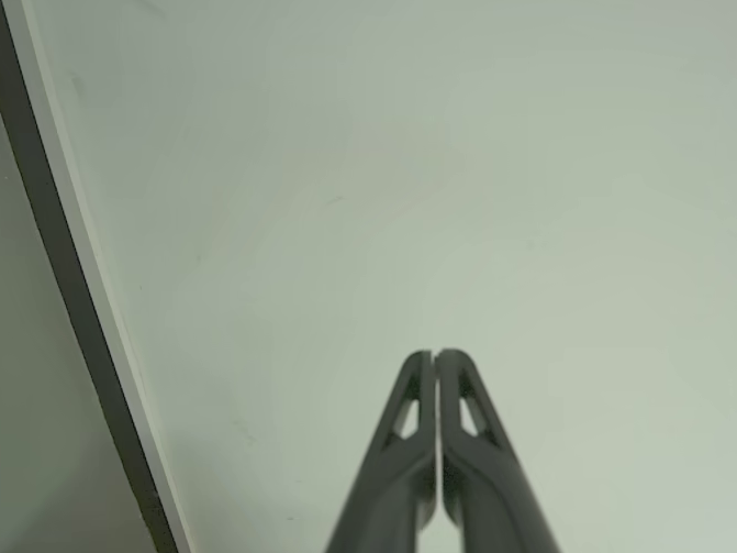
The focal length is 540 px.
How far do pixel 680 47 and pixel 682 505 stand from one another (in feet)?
2.216

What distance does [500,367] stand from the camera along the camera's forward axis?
72.1cm

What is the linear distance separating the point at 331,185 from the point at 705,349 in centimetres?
53.5

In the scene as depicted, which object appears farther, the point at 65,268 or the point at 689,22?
the point at 65,268

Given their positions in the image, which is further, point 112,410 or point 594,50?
point 112,410

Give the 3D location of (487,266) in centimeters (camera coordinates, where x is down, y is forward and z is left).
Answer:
(-1.2, 66.5, -15.0)

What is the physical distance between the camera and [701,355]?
67.3cm

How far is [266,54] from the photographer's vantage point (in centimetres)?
60.1

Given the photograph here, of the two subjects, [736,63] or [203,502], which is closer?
[736,63]

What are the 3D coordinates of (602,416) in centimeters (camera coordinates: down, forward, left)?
(20.2, 73.2, -33.9)

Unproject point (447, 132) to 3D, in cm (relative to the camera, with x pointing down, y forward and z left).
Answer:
(-16.0, 60.7, -9.0)

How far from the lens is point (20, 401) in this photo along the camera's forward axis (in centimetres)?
68.0

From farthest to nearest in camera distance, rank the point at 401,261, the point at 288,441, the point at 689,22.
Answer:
the point at 288,441 > the point at 401,261 > the point at 689,22

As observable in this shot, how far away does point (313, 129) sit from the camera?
0.626m

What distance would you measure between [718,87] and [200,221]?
61.0cm

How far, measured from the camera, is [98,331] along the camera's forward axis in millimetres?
763

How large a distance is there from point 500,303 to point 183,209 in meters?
0.411

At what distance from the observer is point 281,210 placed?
0.670 meters

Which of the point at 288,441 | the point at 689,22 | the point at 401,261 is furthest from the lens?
the point at 288,441

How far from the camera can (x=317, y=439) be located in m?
0.811

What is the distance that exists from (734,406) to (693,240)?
0.896ft

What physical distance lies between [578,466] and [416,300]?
37.5cm

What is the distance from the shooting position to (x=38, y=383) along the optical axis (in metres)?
0.712
